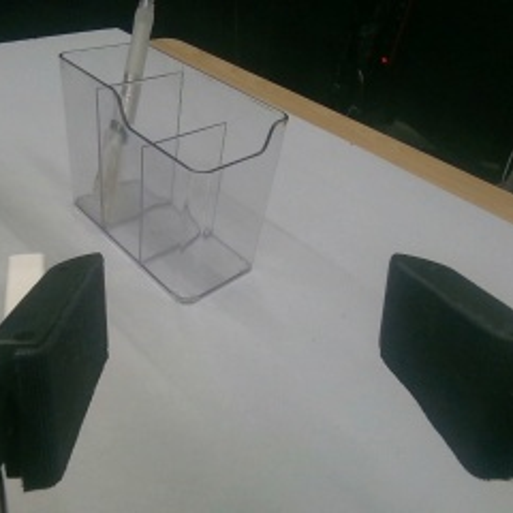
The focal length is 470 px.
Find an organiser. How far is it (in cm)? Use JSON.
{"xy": [174, 163], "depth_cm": 21.5}
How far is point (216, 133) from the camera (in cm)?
26.4
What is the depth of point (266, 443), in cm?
20.6
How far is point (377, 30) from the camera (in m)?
1.912
